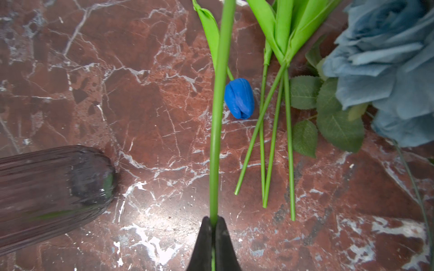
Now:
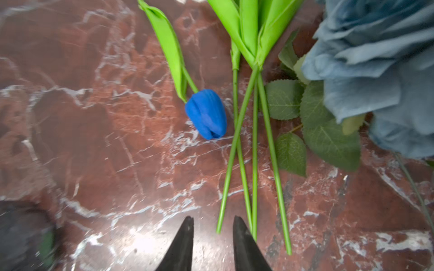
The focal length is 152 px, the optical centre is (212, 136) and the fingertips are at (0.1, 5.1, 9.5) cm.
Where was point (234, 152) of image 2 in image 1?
[257, 132]
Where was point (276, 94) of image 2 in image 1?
[298, 87]
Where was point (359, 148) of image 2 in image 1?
[364, 138]
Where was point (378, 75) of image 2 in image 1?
[376, 75]
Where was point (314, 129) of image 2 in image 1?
[326, 117]
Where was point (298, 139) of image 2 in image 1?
[312, 125]
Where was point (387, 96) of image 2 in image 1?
[382, 91]
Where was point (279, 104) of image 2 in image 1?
[299, 95]
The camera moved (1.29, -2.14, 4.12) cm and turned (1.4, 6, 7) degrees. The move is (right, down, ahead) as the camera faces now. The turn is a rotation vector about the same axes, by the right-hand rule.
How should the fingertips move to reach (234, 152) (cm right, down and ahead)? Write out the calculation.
Match in image 1: (257, 132)
Lens distortion: small, but non-square pixels can throw off triangulation
Depth by eye ≈ 15.1 cm
Right of the camera = (x − centre x) × depth / focal length = (234 − 212) × 15.1 / 152 = 2.2 cm
Down from the camera = (y − centre y) × depth / focal length = (152 − 136) × 15.1 / 152 = 1.6 cm
Offset = (right, down, depth) − fingertips = (2.2, 1.6, 15.1) − (0.1, 5.1, 9.5) = (2.1, -3.5, 5.6) cm
Between the fingers? no
